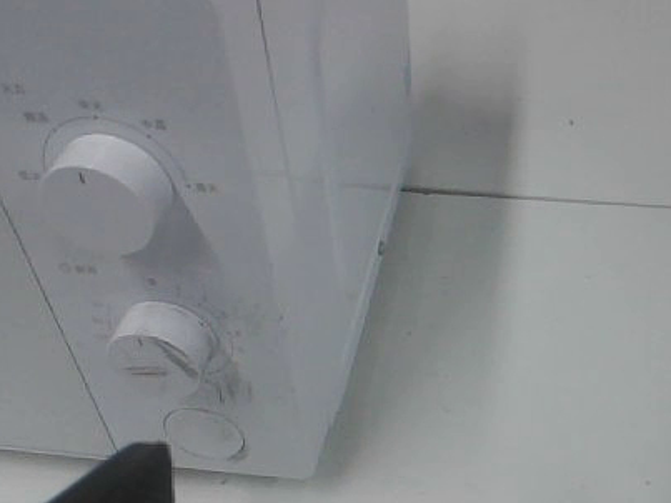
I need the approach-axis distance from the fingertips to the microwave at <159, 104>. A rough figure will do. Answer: 6in.
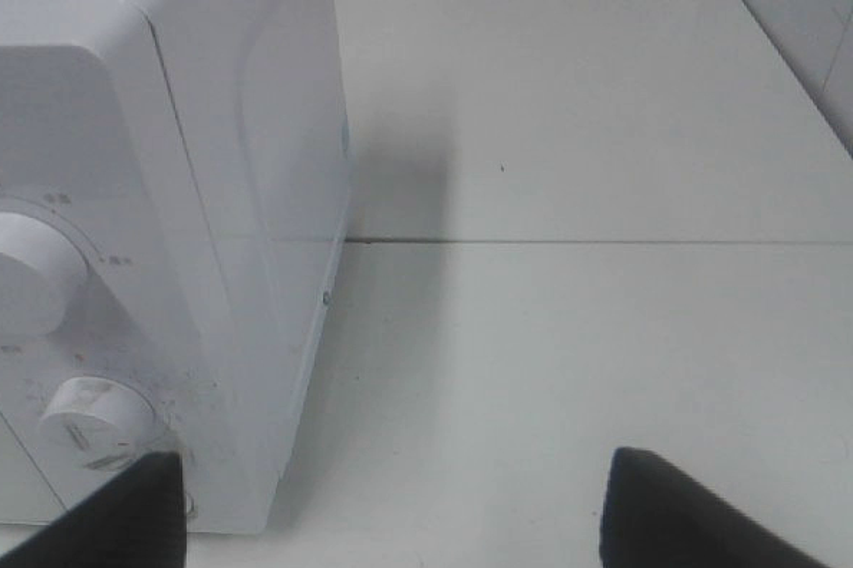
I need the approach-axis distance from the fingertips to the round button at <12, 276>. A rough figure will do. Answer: 4in.
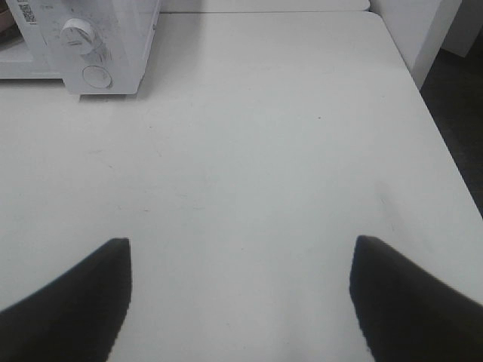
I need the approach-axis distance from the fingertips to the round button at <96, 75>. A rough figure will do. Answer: 16in.
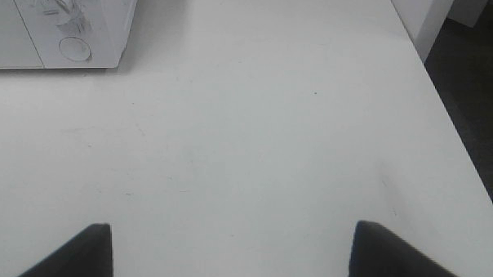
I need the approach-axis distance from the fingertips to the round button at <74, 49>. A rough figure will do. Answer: 16in.
